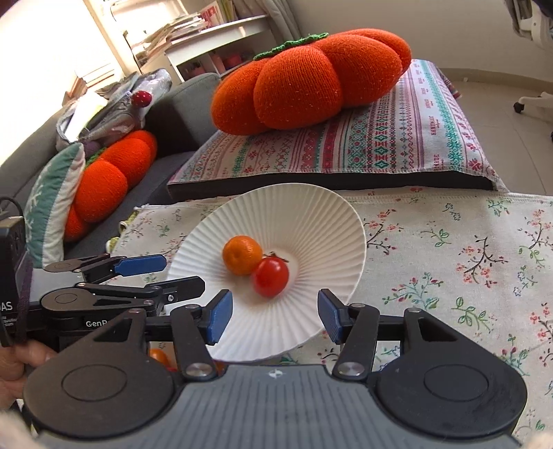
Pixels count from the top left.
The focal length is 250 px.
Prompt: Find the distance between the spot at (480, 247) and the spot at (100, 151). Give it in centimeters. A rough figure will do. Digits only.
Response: 79

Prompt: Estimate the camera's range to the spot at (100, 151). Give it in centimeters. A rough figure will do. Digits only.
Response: 55

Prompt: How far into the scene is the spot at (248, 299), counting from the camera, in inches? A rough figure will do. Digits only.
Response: 10

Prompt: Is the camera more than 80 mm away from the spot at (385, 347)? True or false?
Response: true

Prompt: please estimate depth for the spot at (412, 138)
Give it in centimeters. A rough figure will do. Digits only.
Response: 26

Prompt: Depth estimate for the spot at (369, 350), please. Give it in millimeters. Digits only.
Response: 64

